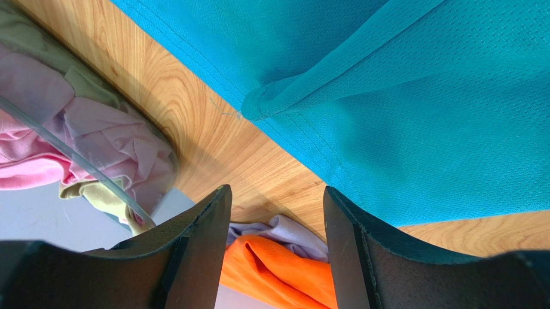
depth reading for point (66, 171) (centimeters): 22.3
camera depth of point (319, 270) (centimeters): 26.5
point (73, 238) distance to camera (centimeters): 39.0
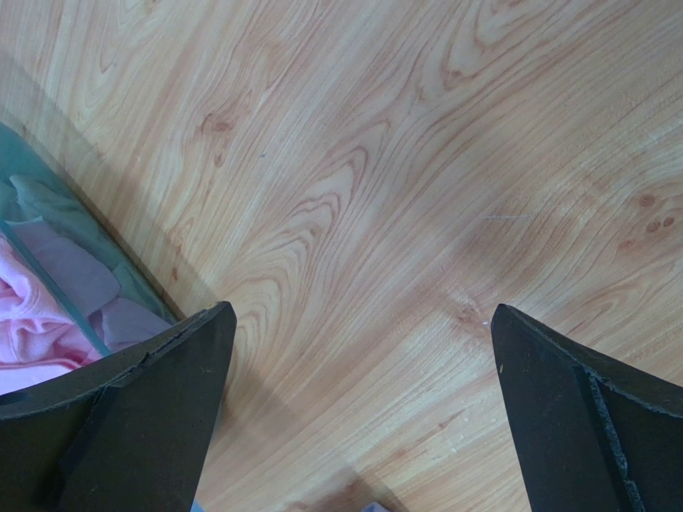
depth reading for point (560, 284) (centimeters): 19.9
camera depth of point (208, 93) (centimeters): 26.7
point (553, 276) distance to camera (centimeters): 20.0
